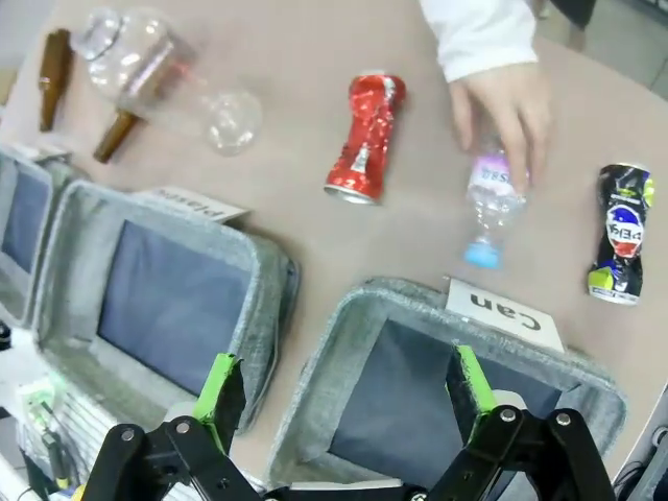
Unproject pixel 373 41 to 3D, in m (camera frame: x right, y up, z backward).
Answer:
(0.043, 0.243, -0.375)

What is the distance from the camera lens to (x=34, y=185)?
492 mm

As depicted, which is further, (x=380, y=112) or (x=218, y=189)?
(x=218, y=189)

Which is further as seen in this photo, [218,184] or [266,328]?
[218,184]

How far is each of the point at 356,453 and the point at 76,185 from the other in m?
0.433

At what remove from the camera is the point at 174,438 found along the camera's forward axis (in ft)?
0.274

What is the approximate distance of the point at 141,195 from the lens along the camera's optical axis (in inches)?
13.96

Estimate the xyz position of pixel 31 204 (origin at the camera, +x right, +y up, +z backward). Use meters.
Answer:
(-0.517, 0.092, -0.494)

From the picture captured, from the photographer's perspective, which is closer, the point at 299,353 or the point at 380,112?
the point at 380,112

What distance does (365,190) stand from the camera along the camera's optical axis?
331 millimetres

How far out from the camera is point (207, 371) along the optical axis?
0.406 meters

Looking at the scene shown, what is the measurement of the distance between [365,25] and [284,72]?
110 millimetres

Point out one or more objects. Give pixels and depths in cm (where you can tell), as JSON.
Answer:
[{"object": "small clear bottle", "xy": [491, 204]}, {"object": "red can", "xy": [363, 139], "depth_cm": 33.5}, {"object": "grey basket", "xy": [413, 301], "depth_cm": 28.2}, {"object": "black can", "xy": [620, 231], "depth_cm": 27.6}]

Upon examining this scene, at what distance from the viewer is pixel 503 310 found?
308mm

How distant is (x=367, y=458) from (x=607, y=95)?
0.478m

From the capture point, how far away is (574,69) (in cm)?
32.4

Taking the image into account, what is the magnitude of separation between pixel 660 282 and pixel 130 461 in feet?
1.520

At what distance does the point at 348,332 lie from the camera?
0.356 metres
